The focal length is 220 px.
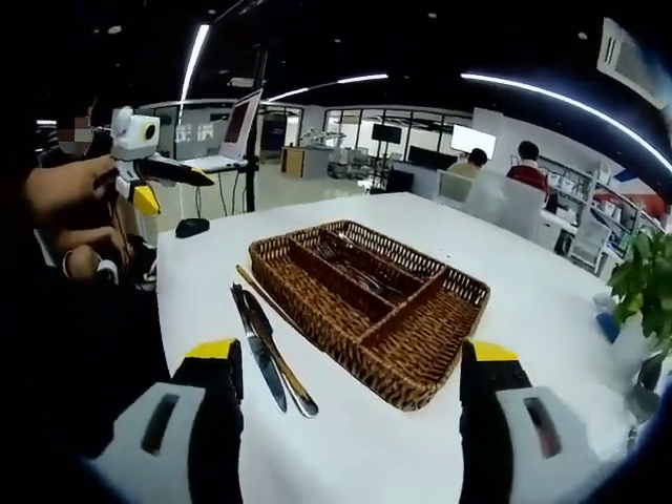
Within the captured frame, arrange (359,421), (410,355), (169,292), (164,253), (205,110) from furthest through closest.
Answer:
(205,110) → (164,253) → (169,292) → (410,355) → (359,421)

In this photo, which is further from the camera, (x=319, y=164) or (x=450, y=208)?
(x=319, y=164)

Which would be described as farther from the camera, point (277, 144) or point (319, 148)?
point (277, 144)

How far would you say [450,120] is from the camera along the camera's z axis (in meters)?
4.530

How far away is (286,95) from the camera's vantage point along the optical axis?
5.075m

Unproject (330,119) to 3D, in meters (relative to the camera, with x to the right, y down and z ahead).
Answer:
(-0.509, -3.611, 5.645)

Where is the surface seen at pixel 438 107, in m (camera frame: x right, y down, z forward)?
(2.303, -3.495, 4.528)

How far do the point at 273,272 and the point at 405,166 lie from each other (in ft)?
15.347

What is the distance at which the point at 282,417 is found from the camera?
0.160 meters

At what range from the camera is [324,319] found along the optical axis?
232mm

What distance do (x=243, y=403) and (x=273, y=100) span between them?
7.011 meters

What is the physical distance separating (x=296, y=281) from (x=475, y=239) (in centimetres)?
60.7

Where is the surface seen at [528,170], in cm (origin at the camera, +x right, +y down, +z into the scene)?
(164.5, -67.5, 143.5)

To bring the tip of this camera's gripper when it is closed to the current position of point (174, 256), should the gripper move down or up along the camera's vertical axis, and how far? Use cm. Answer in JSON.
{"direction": "up", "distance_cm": 2.9}

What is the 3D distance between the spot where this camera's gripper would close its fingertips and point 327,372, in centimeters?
13.2

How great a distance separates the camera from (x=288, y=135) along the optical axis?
18.461 feet

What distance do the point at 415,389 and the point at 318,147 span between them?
18.749ft

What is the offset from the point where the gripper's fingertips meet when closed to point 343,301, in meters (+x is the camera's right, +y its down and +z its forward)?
(-0.017, 0.031, 0.198)

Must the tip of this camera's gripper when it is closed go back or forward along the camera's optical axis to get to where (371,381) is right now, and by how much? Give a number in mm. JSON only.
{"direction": "forward", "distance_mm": 73}

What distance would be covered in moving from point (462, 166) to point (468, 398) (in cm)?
251.5

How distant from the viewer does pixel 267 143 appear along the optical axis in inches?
217.59

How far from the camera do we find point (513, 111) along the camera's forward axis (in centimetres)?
317.8

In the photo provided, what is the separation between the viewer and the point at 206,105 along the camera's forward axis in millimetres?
4372

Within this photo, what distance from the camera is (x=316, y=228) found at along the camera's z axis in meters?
0.456

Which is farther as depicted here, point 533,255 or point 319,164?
point 319,164

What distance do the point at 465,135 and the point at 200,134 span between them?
632.5 centimetres

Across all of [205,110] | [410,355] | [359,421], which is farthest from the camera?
[205,110]
